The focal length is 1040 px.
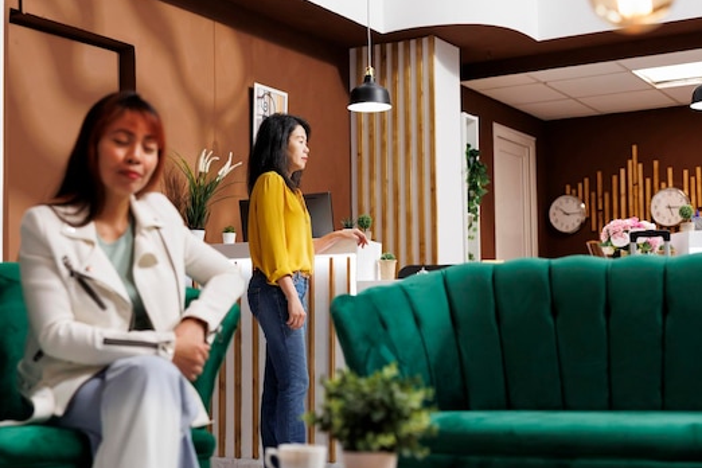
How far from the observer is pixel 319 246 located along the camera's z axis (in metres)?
4.67

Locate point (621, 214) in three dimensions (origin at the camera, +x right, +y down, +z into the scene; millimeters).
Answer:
(2888, -208, 11027)

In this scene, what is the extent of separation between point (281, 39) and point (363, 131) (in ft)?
3.67

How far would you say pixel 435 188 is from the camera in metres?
8.24

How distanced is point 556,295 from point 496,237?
7.14m

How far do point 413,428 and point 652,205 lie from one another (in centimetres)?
956

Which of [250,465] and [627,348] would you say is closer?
[627,348]

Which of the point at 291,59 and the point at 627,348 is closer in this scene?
the point at 627,348

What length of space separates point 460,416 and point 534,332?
0.53m

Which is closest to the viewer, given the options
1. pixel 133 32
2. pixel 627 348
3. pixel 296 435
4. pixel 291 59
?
pixel 627 348

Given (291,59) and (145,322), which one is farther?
(291,59)

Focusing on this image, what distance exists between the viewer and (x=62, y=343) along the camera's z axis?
2.44 meters

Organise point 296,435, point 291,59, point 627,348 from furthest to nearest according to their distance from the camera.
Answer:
point 291,59 > point 296,435 > point 627,348

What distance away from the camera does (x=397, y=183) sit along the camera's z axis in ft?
27.7

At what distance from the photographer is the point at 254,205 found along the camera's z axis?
402cm

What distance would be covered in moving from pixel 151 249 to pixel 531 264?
1.33 meters

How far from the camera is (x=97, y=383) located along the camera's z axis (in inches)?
98.2

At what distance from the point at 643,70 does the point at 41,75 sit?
5481mm

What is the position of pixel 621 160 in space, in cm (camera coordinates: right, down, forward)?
(291, -79, 1112)

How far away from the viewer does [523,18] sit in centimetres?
815

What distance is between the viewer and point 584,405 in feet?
10.5

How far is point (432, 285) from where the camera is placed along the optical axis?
341 cm

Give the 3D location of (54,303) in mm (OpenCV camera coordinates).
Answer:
(-699, 164, 2472)
